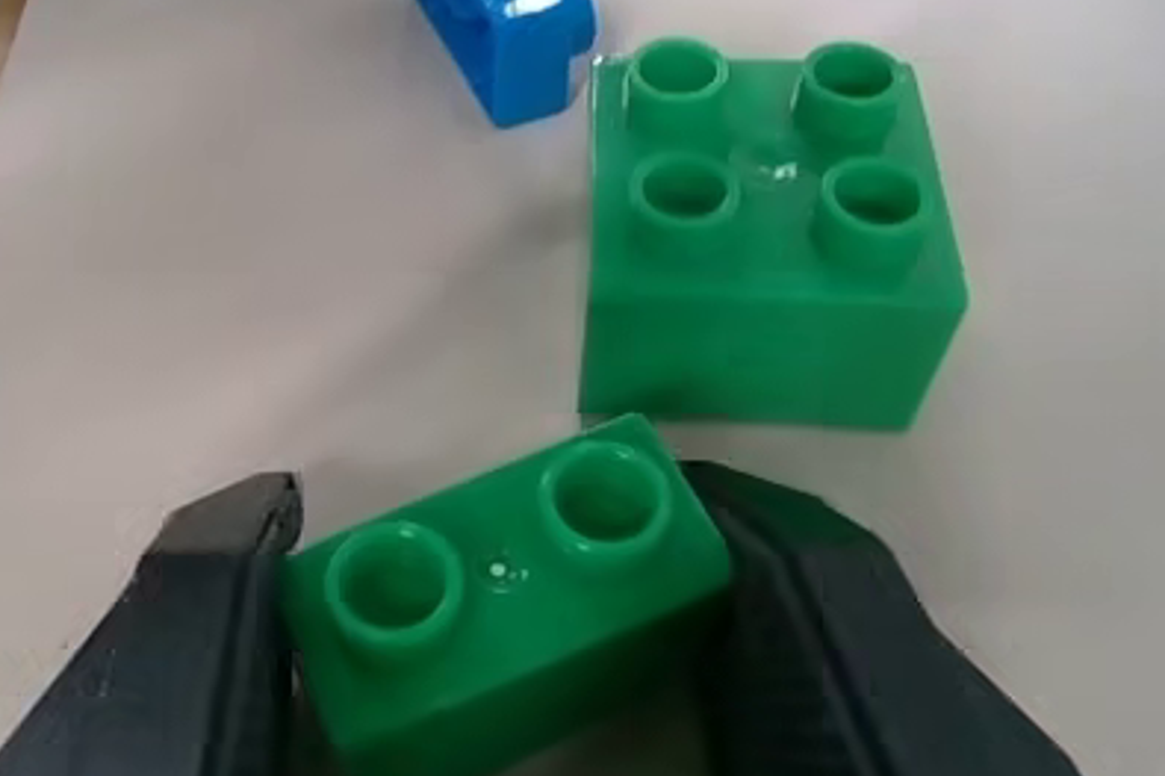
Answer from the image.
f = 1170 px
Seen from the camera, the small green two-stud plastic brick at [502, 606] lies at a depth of 8.0 cm.
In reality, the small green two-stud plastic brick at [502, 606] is 3.0 cm wide.
